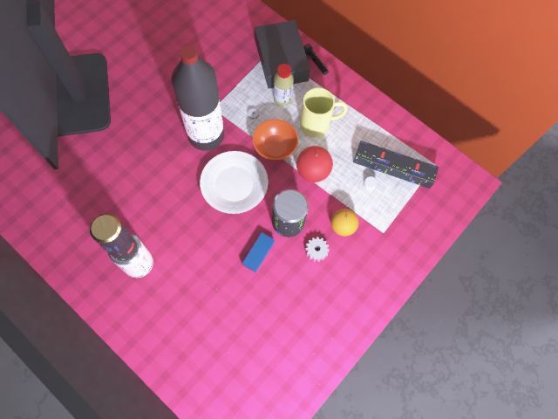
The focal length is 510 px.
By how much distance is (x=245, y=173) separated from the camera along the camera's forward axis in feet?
3.926

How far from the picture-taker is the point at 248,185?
3.893ft

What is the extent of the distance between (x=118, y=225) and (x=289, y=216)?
1.120 feet

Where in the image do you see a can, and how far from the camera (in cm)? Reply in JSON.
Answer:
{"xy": [289, 213], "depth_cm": 105.3}

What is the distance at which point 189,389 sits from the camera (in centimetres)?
103.4

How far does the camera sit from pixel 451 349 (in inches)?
75.21

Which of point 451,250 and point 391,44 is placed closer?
point 391,44

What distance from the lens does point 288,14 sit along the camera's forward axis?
1755 mm

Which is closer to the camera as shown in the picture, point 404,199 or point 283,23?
point 404,199

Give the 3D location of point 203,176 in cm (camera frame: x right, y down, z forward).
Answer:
(-17.3, -7.5, 117.7)

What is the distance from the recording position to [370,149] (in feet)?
3.904

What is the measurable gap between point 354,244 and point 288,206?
0.195 m

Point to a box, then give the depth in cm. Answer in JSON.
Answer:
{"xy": [396, 164], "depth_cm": 117.9}

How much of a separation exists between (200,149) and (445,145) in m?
0.591

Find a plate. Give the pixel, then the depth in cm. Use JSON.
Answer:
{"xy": [234, 182], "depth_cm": 118.8}

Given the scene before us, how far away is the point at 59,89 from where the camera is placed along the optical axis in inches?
49.28

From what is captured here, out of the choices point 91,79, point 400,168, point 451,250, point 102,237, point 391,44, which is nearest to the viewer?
point 102,237

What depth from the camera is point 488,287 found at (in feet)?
6.546

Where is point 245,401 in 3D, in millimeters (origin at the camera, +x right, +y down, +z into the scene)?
(-67, 383, 1030)

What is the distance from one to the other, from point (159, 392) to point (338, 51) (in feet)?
3.933

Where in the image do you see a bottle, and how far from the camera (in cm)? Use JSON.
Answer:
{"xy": [283, 85], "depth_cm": 118.4}
